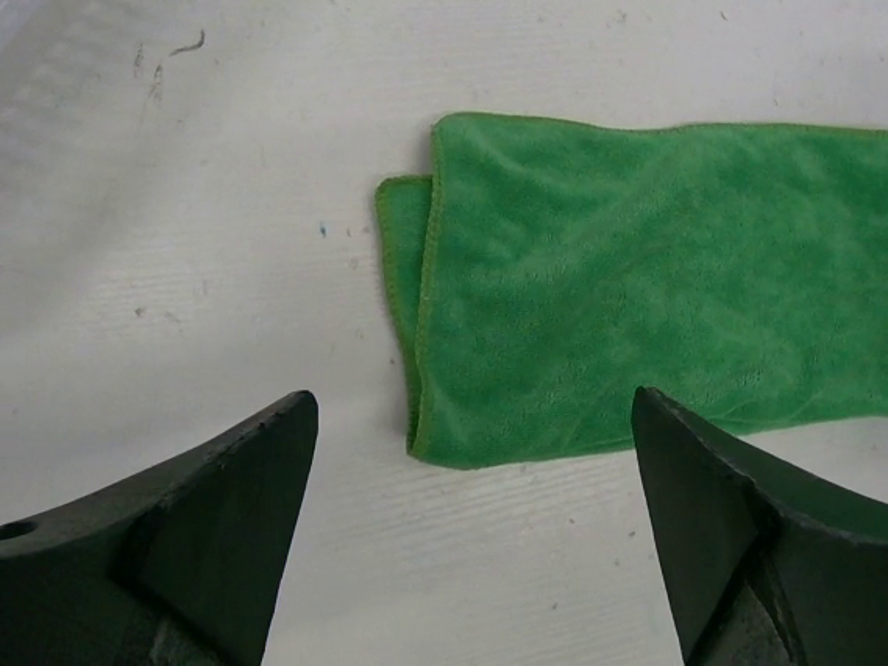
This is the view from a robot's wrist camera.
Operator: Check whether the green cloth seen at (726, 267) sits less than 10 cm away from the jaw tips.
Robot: No.
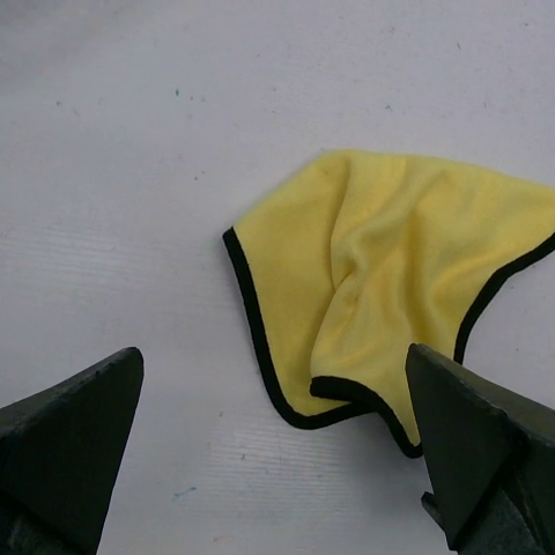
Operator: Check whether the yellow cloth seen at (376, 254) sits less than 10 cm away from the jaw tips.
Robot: No.
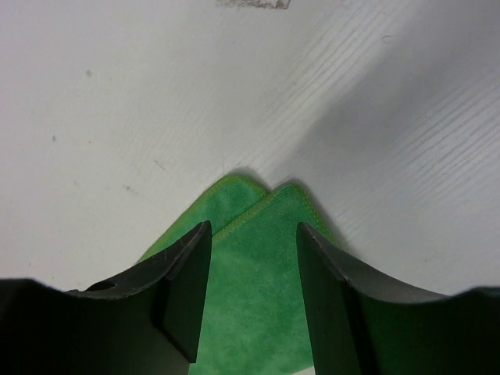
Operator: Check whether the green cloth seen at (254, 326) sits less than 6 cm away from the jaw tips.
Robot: No.
